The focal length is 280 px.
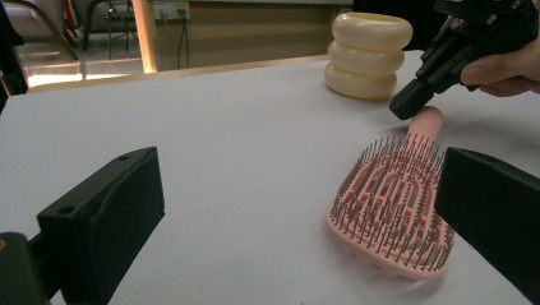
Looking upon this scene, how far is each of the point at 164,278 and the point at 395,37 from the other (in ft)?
1.154

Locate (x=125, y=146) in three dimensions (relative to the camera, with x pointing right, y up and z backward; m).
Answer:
(-0.137, 0.006, -0.262)

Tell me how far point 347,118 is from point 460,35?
136 mm

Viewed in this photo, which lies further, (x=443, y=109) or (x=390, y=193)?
(x=443, y=109)

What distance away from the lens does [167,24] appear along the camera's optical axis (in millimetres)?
1406

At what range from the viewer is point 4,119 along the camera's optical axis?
0.288 metres

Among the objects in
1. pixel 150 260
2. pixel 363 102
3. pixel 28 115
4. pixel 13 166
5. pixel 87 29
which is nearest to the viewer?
pixel 150 260

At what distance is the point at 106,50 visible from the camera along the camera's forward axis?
3078mm

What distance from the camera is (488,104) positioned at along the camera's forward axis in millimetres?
405

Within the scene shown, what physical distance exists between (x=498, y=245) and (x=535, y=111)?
17.96 inches

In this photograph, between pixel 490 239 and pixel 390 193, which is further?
pixel 390 193

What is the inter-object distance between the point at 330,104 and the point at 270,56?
150.5 cm

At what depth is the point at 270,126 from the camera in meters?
0.308

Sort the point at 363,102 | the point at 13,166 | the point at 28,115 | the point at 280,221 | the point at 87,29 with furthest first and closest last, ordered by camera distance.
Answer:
the point at 87,29 > the point at 363,102 > the point at 28,115 > the point at 13,166 > the point at 280,221

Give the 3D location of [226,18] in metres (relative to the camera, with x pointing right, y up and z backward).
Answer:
(-0.241, 0.745, -1.531)

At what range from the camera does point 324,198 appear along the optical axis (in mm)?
216

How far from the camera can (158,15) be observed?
4.488ft

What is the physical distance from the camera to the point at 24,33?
2.456 meters

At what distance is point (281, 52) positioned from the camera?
1797 mm

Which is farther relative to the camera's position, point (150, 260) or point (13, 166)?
point (13, 166)

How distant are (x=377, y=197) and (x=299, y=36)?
179.1 centimetres

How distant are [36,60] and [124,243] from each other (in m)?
3.576

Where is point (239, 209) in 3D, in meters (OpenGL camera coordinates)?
(-0.022, -0.042, -0.201)
